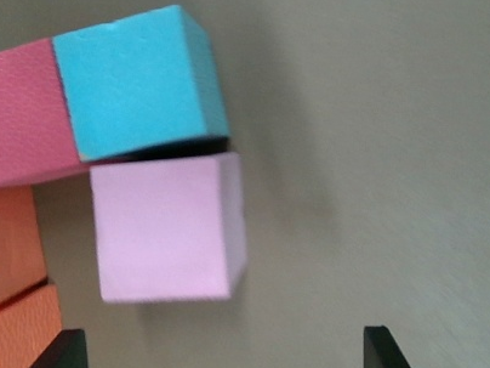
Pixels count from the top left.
The pink block at x=170, y=215: nearer than 1 inch to the end effector's fingertips?
A) No
B) Yes
A)
The light blue cube at x=137, y=74: nearer than 7.4 inches to the end effector's fingertips?
A) No
B) Yes
B)
